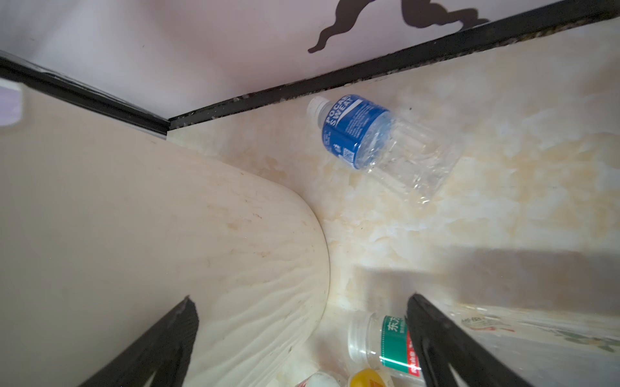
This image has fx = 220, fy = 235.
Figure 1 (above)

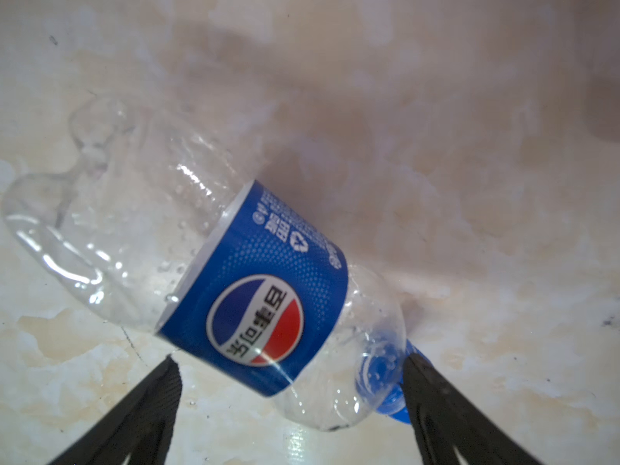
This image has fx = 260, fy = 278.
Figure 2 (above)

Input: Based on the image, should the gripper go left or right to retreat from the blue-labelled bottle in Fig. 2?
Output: right
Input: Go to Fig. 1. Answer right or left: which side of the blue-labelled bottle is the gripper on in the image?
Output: left
